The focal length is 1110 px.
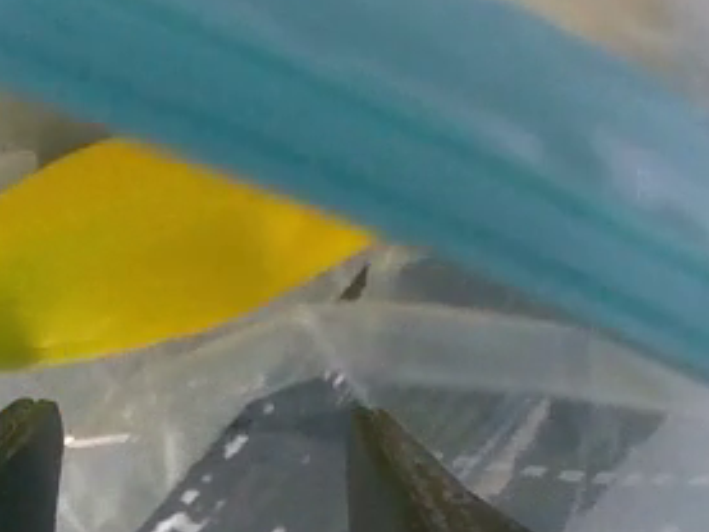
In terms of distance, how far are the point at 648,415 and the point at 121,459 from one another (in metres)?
0.147

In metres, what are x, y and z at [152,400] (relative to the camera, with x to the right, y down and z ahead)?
(-0.040, 0.026, 0.212)

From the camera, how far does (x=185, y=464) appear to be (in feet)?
0.731

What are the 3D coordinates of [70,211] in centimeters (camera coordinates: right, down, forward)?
(-4.0, -0.8, 15.2)

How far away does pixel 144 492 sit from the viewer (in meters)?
0.220

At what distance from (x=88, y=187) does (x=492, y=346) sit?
0.121 meters

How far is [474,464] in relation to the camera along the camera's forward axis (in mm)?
265

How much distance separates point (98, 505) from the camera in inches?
8.48

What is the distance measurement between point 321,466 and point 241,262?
0.306ft

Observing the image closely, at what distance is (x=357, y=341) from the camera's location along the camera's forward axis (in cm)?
23.2

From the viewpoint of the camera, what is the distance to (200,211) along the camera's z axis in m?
0.155

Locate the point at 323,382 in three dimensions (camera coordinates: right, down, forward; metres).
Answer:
(-0.007, 0.024, 0.232)

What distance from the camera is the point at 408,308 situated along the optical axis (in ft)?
0.768

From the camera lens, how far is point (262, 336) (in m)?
0.219

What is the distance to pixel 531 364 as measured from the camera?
10.20 inches
